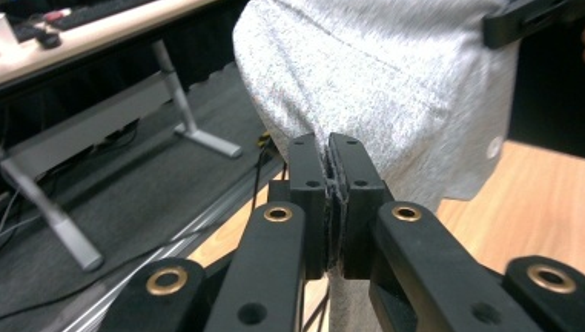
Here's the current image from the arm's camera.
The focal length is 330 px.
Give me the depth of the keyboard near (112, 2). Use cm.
It's 128 cm away.

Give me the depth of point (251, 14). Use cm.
It's 16 cm away.

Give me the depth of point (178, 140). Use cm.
It's 189 cm away.

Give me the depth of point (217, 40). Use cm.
It's 238 cm away.

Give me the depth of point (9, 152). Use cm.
It's 127 cm away.

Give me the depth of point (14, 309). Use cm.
It's 120 cm away.

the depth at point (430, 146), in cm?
Roughly 19 cm.

